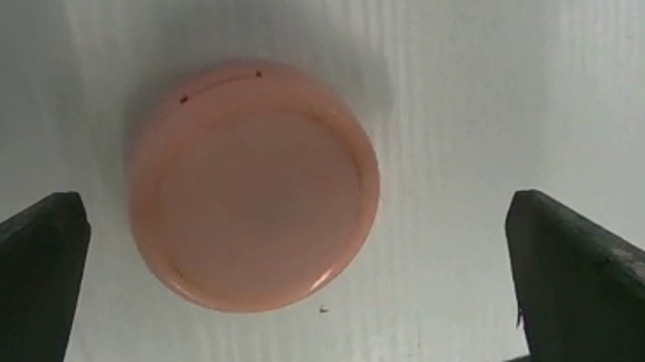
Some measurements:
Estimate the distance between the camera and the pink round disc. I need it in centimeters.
Somewhere near 15.9 cm.
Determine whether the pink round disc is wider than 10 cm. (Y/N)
N.
